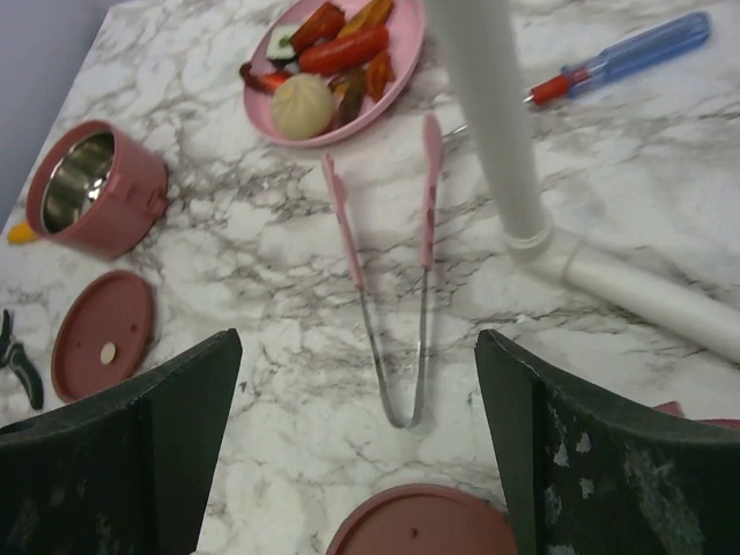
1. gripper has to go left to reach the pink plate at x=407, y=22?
No
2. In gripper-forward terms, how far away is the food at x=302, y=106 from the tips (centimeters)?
I'd say 28.2 cm.
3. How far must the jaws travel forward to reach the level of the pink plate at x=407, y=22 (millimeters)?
Still 383 mm.
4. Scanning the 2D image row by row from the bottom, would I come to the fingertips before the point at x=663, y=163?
Yes.
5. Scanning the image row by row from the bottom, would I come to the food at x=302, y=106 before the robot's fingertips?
No.
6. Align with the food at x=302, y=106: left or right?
Should be left.
